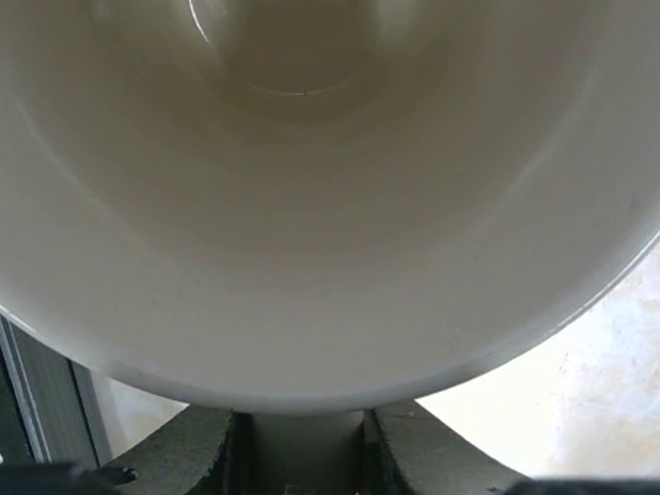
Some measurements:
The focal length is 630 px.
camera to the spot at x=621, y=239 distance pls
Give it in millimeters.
Roughly 77 millimeters.
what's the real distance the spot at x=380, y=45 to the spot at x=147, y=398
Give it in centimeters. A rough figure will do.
Somewhere around 16 centimeters.
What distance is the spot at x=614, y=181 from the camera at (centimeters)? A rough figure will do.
The depth is 8 centimeters.
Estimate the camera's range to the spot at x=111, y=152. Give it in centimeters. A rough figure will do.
Close to 11 centimeters.
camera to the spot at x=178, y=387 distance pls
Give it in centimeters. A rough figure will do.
The spot at x=178, y=387 sits about 8 centimeters away.
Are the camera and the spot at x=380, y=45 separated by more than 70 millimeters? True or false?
True
